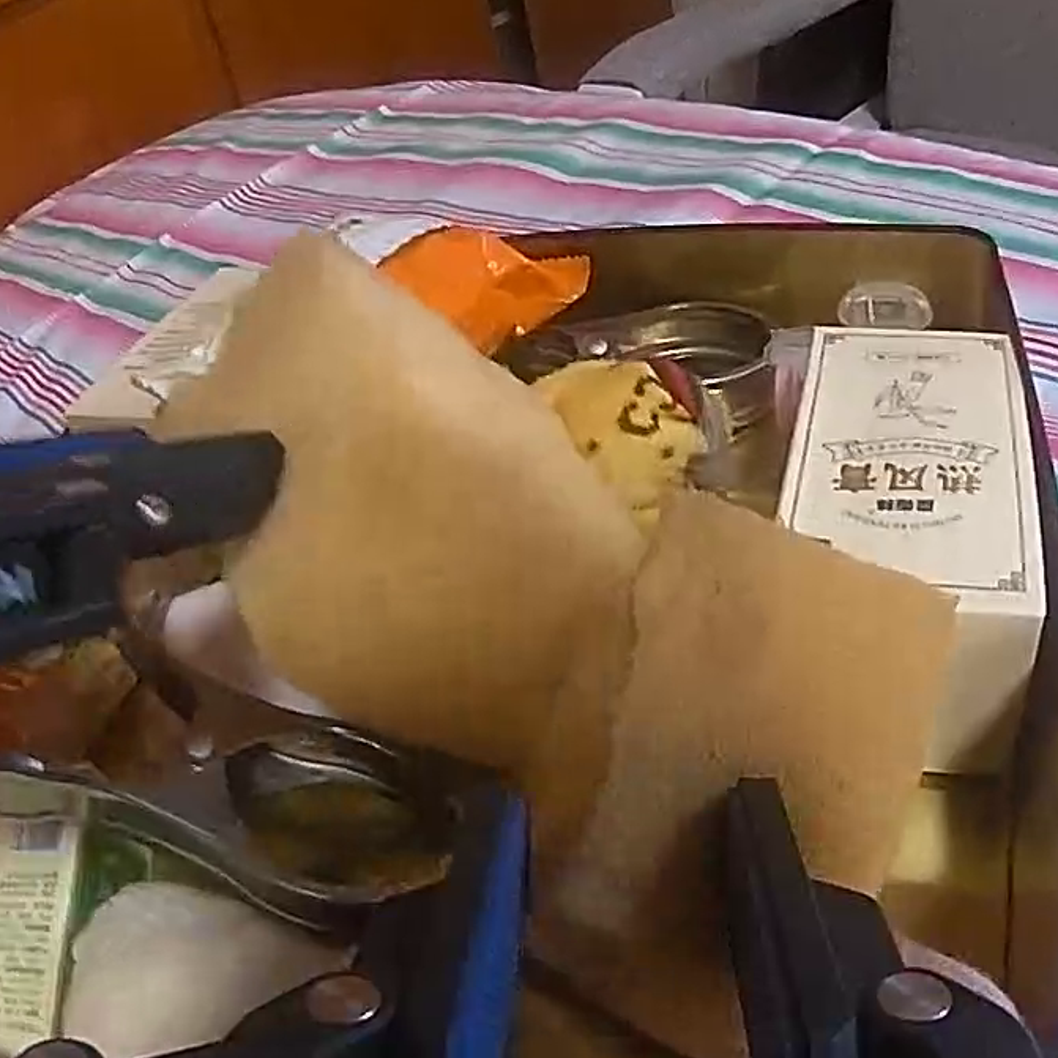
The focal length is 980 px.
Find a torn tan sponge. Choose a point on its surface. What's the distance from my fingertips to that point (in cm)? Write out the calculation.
Where the fingertips would meet: pixel (626, 828), depth ~ 12.9 cm
Torn tan sponge: pixel (435, 554), depth ~ 15.0 cm
Ahead = object depth - fingertip depth = 15.0 - 12.9 = 2.1 cm
Right of the fingertips ~ -3.0 cm
Down from the fingertips ~ -3.7 cm
Distance = sqrt(ahead**2 + right**2 + down**2) = sqrt(2.1**2 + (-3.0)**2 + (-3.7)**2) = 5.2 cm
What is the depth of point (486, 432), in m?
0.15
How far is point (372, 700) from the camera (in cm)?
15.4
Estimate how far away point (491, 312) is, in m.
0.26
